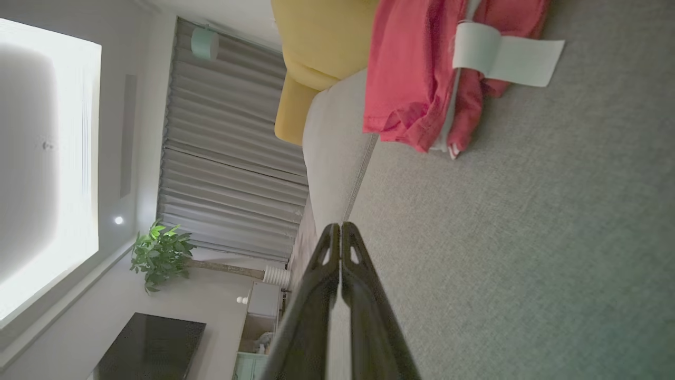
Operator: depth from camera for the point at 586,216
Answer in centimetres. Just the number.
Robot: 11.0
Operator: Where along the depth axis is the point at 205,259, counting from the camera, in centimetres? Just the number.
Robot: 354.5
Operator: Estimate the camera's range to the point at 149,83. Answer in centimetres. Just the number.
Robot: 311.6
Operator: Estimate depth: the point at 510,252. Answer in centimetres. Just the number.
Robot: 13.9
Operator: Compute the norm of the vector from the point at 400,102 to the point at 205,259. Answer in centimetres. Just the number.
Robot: 388.7
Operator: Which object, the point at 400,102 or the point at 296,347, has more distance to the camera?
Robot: point at 400,102
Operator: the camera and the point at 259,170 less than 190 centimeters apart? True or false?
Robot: false
